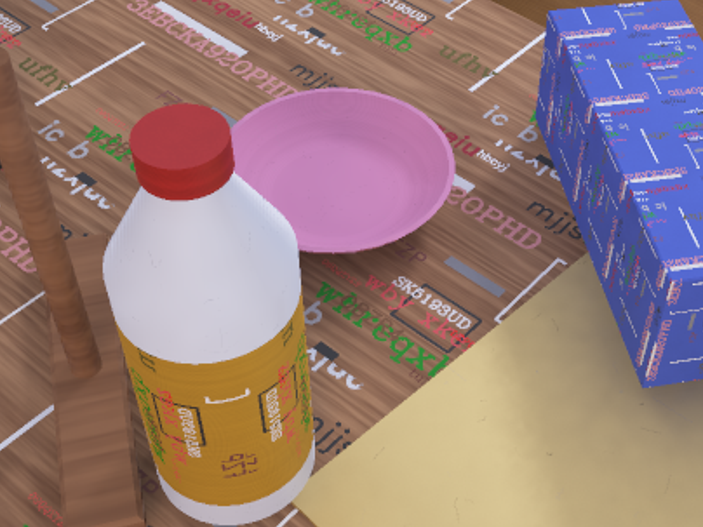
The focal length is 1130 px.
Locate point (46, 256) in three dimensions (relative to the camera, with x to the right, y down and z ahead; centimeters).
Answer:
(-11.4, -0.3, 43.8)

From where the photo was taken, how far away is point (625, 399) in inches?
19.29

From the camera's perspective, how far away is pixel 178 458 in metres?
0.427

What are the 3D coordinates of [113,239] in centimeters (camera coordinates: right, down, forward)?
(-7.8, -0.8, 38.1)

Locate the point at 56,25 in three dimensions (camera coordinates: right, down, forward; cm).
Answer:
(-17.3, -14.1, 68.5)

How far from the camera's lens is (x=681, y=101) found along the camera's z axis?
514mm

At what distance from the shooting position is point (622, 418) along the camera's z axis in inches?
19.03

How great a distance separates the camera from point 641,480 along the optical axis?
462mm

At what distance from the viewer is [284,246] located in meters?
0.379

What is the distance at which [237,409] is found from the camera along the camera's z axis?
0.400 metres

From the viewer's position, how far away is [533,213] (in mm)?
571

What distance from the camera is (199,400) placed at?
394 millimetres
